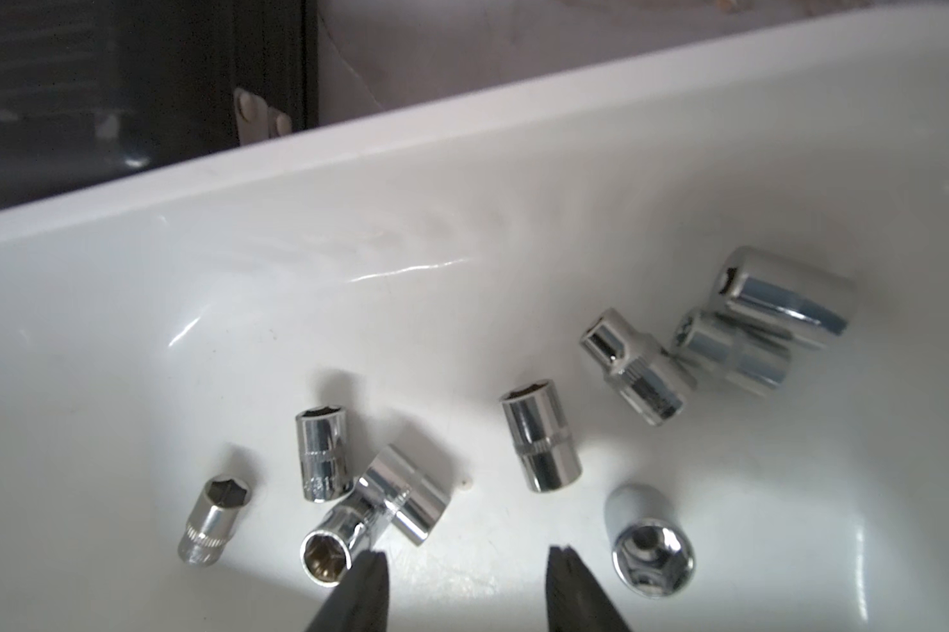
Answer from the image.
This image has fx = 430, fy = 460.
The image puts the short chrome socket at column 719, row 348 at a depth of 0.109 m.
The true width of the short chrome socket at column 719, row 348 is 0.013 m.
